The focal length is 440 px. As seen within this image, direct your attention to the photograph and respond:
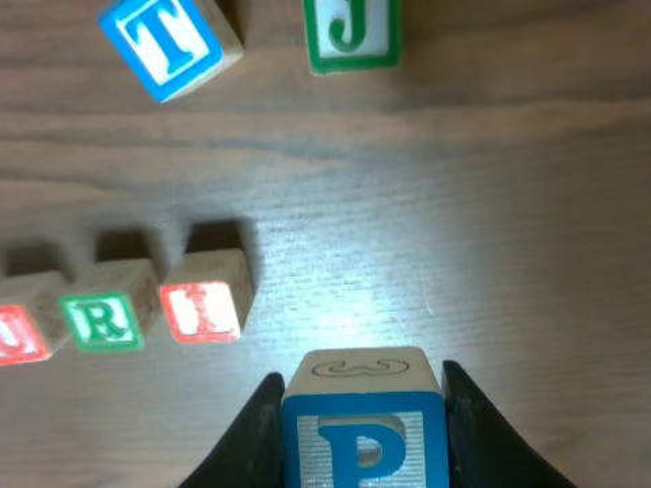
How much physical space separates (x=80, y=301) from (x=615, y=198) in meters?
0.237

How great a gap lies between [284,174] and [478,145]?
0.274 feet

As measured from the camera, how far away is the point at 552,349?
0.224 m

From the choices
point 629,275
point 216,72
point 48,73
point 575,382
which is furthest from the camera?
point 575,382

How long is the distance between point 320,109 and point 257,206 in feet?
0.171

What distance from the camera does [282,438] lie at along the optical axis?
8.1 cm

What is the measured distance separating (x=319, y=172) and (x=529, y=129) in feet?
0.295

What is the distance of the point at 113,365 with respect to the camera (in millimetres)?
246

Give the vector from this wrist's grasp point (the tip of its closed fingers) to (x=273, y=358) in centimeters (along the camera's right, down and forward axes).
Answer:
(-3.3, 2.7, 14.3)

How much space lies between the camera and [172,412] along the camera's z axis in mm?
260

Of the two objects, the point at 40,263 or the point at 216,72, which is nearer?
the point at 216,72

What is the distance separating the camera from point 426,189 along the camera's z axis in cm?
19.1

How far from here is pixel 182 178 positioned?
19.7 cm

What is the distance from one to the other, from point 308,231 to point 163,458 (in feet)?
0.600

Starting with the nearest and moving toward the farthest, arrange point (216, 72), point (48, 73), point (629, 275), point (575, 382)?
point (216, 72), point (48, 73), point (629, 275), point (575, 382)

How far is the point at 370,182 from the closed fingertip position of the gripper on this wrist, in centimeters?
11.6

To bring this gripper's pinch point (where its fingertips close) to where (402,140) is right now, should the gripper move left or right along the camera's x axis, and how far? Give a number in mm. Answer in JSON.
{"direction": "right", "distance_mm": 27}

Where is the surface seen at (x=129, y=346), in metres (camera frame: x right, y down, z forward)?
(-0.087, 0.046, 0.200)

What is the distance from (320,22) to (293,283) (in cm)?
12.0

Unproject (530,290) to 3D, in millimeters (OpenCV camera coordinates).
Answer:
(101, 23, 210)

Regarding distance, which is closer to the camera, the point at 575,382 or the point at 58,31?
the point at 58,31

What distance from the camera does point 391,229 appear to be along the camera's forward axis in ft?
0.660

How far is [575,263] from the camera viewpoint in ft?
0.663

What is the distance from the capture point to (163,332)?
0.770ft

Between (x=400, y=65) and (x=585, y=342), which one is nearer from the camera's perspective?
(x=400, y=65)

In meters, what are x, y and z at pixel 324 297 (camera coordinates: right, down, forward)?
(0.000, 0.026, 0.219)

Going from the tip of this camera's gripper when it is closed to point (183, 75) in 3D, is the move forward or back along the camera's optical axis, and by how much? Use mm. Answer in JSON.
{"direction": "forward", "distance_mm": 54}
